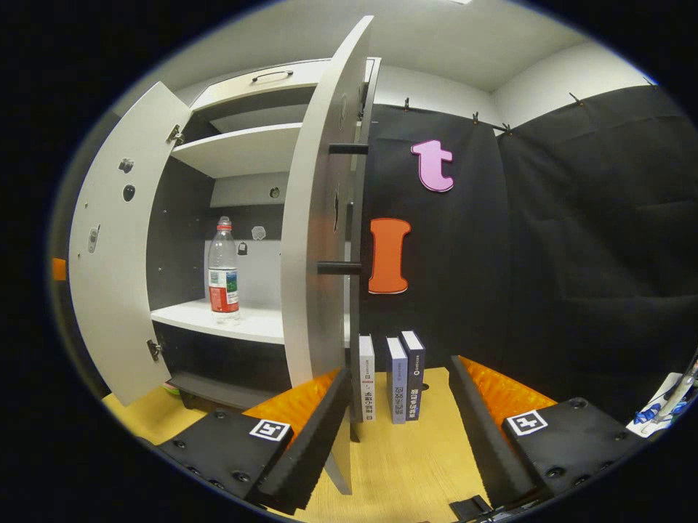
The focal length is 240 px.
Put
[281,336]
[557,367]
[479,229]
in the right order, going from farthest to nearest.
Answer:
[479,229] → [557,367] → [281,336]

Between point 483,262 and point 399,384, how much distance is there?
711 mm

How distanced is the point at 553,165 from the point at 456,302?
32.83 inches

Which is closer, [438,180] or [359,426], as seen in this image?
[359,426]

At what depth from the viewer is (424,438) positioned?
42.2 centimetres

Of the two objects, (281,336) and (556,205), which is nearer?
(281,336)

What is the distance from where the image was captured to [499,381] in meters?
0.090

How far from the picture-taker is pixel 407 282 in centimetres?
92.7

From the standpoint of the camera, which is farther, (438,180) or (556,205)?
(438,180)

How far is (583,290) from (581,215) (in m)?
0.323

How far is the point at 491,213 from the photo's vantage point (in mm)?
905

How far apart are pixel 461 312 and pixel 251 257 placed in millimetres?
864

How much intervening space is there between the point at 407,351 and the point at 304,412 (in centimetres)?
48.9

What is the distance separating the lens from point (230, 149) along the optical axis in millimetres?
493

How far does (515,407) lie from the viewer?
6.3cm

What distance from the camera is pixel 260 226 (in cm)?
70.2

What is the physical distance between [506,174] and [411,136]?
542mm

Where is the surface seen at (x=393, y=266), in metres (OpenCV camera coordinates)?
(0.181, 0.025, 0.931)

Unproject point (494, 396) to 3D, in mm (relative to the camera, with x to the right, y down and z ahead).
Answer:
(67, 76, 78)

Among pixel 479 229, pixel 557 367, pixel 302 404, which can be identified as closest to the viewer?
pixel 302 404

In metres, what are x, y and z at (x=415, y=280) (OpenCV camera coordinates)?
(0.273, 0.087, 0.925)

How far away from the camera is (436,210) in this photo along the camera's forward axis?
92.8 cm

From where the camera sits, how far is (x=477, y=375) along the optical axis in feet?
0.342
